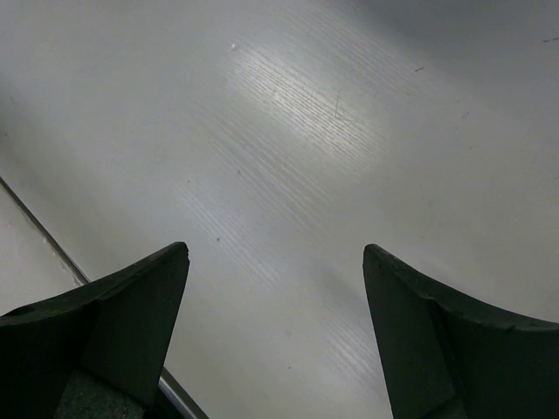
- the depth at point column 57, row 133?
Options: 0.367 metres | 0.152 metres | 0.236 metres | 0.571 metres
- 0.367 metres
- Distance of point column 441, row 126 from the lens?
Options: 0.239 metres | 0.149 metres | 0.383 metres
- 0.239 metres
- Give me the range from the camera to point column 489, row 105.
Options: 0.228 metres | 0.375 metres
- 0.228 metres
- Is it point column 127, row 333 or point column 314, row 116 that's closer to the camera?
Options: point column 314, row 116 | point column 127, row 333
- point column 127, row 333
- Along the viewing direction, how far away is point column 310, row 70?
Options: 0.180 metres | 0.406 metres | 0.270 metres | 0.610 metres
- 0.270 metres
